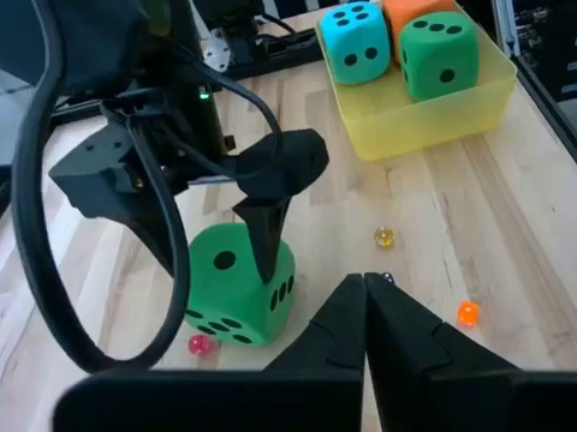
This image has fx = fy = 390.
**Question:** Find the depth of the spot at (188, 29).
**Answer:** 24.2 cm

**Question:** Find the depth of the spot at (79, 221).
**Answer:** 53.1 cm

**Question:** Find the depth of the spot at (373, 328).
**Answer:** 8.6 cm

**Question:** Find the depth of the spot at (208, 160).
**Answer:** 25.5 cm

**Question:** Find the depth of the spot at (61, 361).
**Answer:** 40.0 cm

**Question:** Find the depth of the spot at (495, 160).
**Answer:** 39.2 cm

